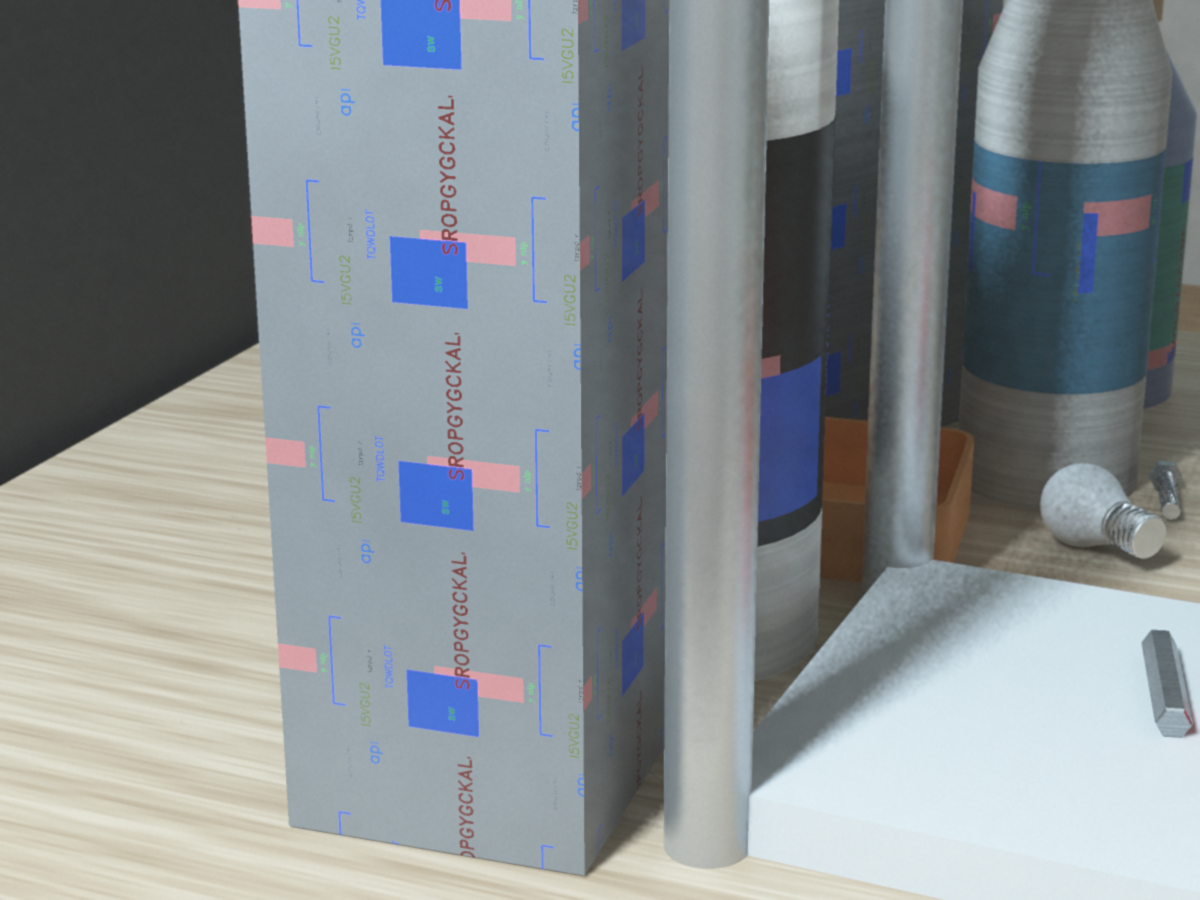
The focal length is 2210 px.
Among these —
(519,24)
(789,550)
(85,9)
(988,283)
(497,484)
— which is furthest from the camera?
(85,9)

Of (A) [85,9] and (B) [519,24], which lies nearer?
(B) [519,24]

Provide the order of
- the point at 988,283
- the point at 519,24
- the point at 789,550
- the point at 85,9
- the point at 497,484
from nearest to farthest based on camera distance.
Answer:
the point at 519,24
the point at 497,484
the point at 789,550
the point at 988,283
the point at 85,9

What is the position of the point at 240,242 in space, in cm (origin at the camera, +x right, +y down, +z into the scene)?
(-14.4, -8.3, 88.8)

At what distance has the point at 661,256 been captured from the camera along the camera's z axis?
0.517 meters

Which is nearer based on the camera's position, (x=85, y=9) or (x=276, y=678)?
(x=276, y=678)

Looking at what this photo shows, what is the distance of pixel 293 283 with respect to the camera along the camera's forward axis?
0.482 m

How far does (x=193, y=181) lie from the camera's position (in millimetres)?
850

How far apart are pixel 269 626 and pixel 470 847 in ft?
0.474

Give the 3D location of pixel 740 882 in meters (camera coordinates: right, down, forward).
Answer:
(0.032, 0.099, 0.509)

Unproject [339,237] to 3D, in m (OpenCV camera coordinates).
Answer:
(-0.056, -0.046, 0.474)

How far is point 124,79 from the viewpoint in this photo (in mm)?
799

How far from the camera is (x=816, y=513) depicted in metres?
0.608

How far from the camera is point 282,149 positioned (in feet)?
1.547

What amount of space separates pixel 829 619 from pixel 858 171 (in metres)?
0.164

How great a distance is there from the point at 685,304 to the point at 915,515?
0.607 ft

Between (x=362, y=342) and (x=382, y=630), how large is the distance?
6.9 centimetres

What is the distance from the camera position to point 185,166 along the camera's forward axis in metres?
0.843

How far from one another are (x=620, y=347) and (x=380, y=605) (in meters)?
0.080

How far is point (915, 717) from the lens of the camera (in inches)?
21.68

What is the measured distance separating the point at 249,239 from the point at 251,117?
428 millimetres

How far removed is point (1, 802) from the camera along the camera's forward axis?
21.44 inches
